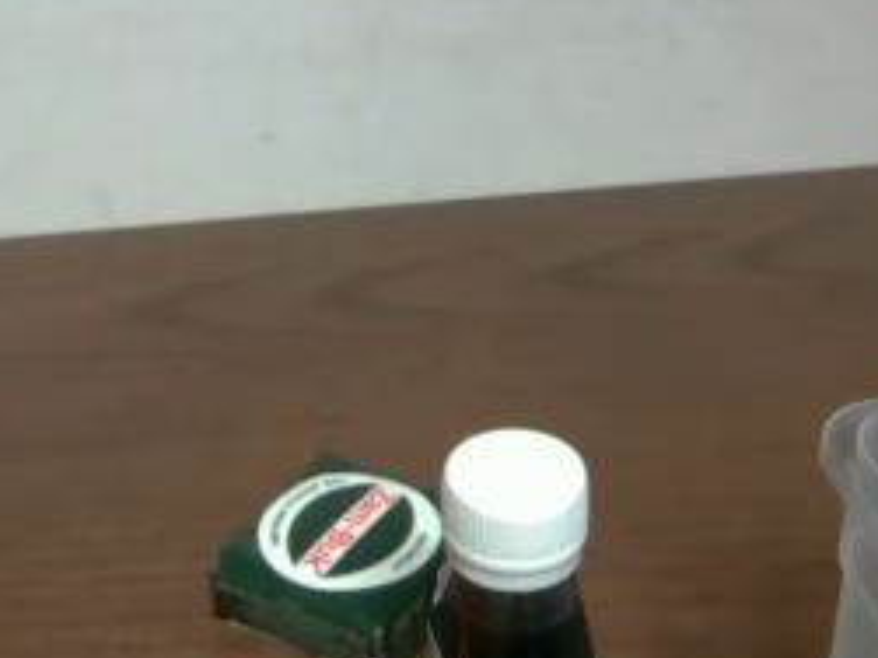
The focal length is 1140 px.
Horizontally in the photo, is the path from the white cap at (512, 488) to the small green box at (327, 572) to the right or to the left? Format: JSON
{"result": "left"}
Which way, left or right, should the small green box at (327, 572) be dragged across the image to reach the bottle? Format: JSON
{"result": "right"}
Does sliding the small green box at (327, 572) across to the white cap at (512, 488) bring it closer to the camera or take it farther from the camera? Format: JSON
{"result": "closer"}
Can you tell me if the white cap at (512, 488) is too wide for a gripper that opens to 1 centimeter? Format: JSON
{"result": true}
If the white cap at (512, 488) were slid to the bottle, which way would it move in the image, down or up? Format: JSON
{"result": "down"}
